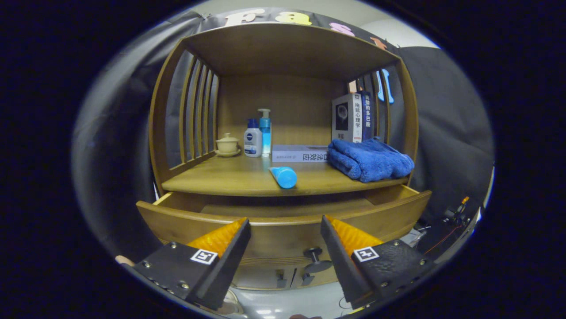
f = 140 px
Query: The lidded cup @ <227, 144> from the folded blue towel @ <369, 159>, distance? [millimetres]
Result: 401 millimetres.
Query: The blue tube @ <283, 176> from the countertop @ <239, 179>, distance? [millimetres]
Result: 95 millimetres.
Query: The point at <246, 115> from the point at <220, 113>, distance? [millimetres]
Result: 109 millimetres.
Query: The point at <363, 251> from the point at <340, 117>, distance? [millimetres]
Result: 491 millimetres.
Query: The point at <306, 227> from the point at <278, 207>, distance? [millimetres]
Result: 215 millimetres.
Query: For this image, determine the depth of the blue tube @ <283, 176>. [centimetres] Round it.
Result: 21 centimetres.
